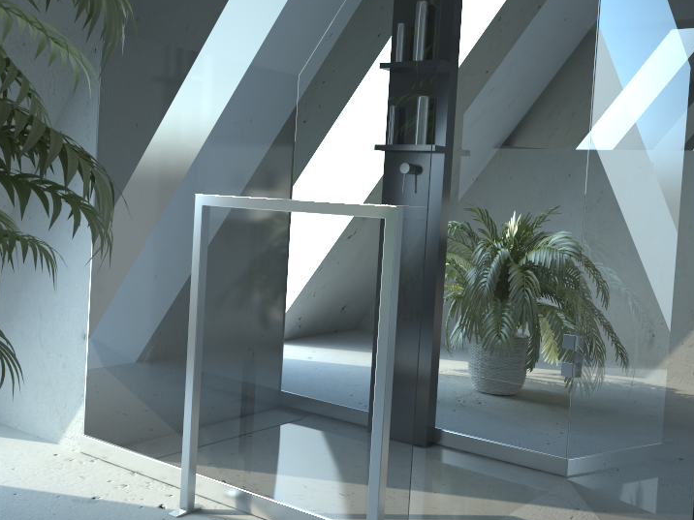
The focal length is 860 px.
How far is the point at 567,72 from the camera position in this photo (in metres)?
2.85

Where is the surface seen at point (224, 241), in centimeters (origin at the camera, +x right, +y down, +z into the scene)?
(-34, -5, 238)

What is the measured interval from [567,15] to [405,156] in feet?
3.74

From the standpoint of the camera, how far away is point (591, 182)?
2.77m

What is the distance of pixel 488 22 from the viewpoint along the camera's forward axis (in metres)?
3.00

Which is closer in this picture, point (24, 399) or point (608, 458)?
point (608, 458)

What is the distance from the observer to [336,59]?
2.15 m

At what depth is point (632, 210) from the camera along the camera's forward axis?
2359mm

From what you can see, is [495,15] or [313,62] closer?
[313,62]

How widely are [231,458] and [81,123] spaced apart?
1183 millimetres

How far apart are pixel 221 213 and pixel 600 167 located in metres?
1.18

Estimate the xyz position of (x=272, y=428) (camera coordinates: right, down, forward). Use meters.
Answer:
(-0.20, 0.45, 2.30)

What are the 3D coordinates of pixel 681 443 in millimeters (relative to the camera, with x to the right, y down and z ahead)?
(735, 402, 1946)

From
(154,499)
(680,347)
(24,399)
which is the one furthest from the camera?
(24,399)

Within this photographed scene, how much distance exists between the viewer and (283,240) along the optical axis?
2261mm

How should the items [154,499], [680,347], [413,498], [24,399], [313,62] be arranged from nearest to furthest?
[680,347]
[313,62]
[154,499]
[413,498]
[24,399]

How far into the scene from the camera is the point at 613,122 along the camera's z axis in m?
2.57

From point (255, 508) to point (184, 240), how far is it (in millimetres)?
776

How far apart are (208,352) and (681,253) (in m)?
1.26

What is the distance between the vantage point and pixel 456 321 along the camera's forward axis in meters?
3.11

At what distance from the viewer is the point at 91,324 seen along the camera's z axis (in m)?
2.73

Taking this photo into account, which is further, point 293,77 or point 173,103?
point 173,103

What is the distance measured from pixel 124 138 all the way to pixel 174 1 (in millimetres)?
448
